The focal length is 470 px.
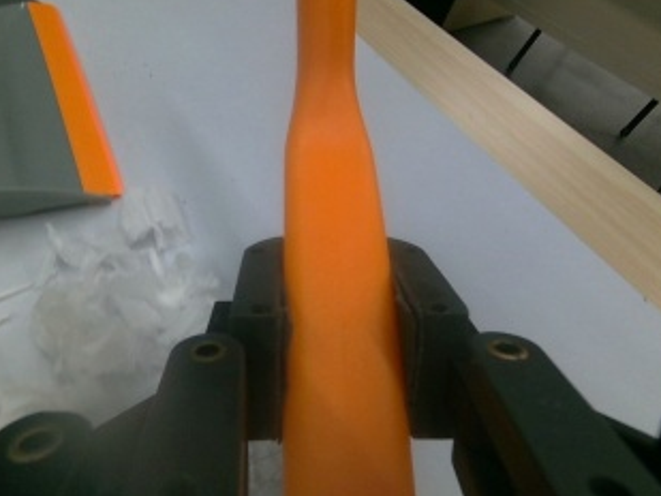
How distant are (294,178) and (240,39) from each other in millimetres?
234

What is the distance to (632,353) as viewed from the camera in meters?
0.20

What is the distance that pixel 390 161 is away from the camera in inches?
9.48

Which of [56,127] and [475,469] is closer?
[475,469]

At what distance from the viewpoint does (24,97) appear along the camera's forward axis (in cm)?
22.1

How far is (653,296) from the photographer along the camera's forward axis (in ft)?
0.80

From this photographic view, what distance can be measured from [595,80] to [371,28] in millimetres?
1603

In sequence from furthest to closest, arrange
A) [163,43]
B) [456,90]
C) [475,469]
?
[456,90], [163,43], [475,469]

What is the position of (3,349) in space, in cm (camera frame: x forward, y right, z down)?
(15.0, -11.3, 3.5)

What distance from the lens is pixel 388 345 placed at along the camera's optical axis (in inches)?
3.23

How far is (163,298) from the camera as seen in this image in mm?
173

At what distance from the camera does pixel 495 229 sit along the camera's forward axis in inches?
8.79

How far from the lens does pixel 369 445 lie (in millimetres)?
72

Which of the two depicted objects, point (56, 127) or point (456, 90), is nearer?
point (56, 127)

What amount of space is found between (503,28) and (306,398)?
2011 mm

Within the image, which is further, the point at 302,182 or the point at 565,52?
the point at 565,52

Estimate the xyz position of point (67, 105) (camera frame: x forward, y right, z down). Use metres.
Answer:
(0.221, -0.132, -0.071)

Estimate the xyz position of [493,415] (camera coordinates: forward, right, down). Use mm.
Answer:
(61, 21, 22)

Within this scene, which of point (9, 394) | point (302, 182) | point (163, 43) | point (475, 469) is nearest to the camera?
point (475, 469)

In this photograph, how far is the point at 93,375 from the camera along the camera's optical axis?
151 mm

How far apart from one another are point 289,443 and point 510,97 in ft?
1.04

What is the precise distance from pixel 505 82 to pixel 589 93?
1495mm

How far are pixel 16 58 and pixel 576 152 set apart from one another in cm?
33.4
